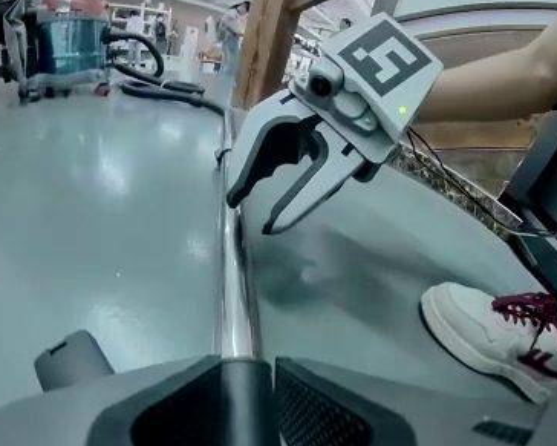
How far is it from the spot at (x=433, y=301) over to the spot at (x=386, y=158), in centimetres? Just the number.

20.3

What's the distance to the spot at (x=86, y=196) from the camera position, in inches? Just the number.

9.9

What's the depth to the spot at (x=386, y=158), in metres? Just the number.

0.184

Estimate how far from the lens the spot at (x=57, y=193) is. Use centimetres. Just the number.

23.6

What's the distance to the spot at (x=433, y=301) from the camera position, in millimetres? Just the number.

263

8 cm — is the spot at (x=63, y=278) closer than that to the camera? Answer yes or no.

No

